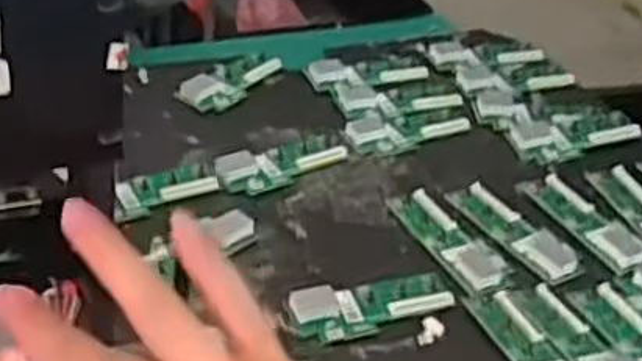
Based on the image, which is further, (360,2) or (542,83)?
(360,2)

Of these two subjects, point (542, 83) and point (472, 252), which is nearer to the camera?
point (472, 252)

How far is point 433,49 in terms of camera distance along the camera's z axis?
86.0 centimetres

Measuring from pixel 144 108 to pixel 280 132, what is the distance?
0.10 metres

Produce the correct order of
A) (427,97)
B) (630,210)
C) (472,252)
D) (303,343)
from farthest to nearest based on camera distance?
1. (427,97)
2. (630,210)
3. (472,252)
4. (303,343)

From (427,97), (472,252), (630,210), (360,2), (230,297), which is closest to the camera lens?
(230,297)

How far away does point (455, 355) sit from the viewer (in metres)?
0.57

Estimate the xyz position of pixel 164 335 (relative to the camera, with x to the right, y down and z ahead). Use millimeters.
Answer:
(-49, 48, 310)

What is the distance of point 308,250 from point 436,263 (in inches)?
3.13

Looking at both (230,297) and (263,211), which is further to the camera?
(263,211)

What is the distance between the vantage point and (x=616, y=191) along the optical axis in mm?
724

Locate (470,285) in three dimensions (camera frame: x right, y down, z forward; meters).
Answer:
(0.089, 0.063, 0.612)

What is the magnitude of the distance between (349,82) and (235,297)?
0.49m

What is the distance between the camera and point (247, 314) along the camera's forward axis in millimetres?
329

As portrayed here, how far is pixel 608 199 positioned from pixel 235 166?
260mm

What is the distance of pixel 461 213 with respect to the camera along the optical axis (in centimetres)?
68.0

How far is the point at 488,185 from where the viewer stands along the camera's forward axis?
71.3 cm

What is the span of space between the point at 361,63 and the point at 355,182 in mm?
170

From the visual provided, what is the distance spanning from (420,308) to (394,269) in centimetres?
3.8

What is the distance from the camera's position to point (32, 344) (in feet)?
1.01

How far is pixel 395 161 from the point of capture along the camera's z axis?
2.381 ft

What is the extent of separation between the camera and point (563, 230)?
678 mm

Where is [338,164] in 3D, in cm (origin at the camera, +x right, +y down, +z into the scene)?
(1.2, -1.1, 71.0)
